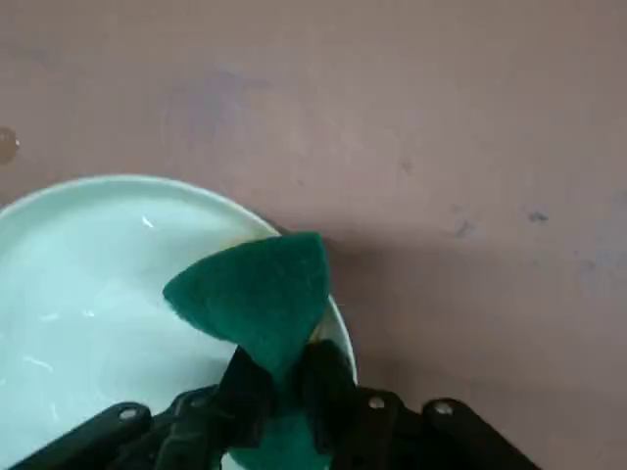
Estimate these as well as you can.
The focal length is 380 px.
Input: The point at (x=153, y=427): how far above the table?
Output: It's 8 centimeters up.
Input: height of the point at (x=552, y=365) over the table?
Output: It's 0 centimeters up.
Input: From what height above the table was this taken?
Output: It's 17 centimeters up.
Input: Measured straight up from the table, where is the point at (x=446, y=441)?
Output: It's 8 centimeters up.
